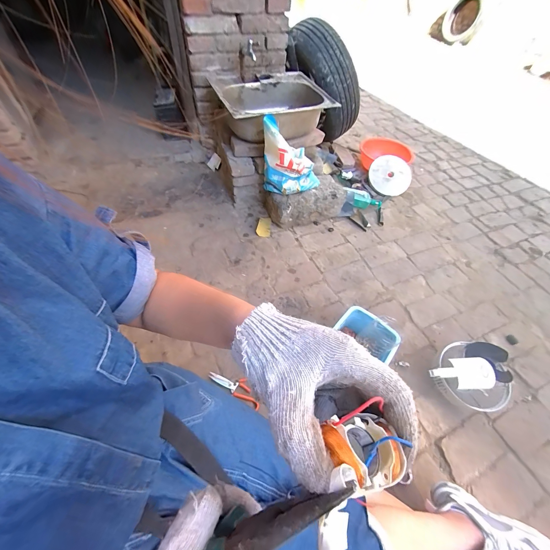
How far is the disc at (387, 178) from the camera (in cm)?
158.8
